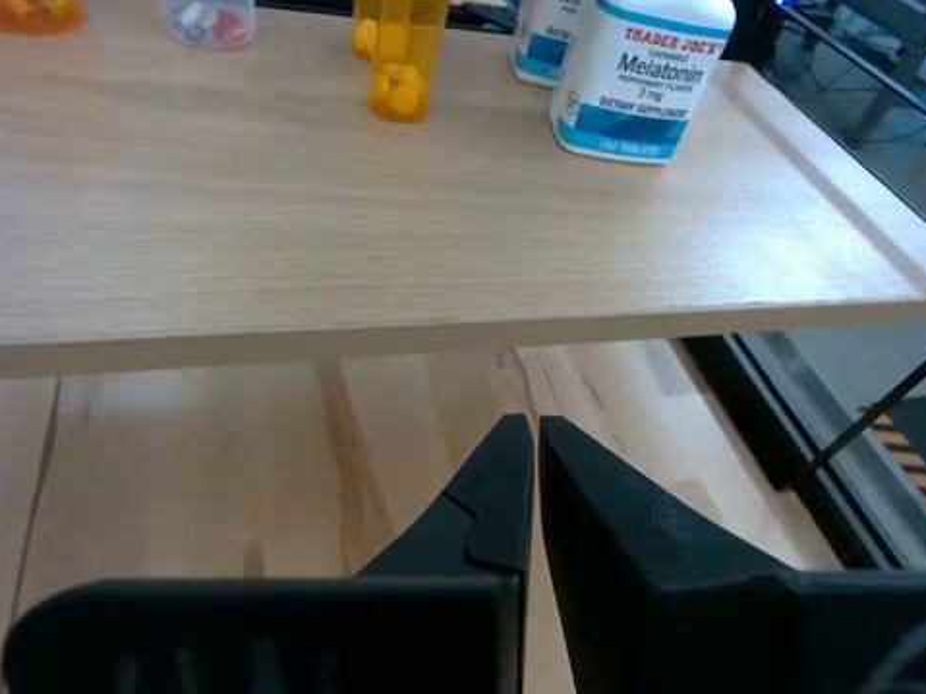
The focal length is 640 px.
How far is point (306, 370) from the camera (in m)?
0.328
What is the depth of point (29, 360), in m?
0.137
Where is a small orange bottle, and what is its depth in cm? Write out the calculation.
Pixel: (410, 66)
Opposite edges: (374, 53), (436, 62)
Apparent size = sqrt((436 - 374)^2 + (62 - 53)^2) = 63 px
True size ≈ 2.2 cm
Depth = focal length * true size / apparent size = 640 * 2.2 / 63 = 22.3 cm
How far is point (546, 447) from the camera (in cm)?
9.2
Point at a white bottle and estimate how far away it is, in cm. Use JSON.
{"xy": [652, 39], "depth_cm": 21.1}
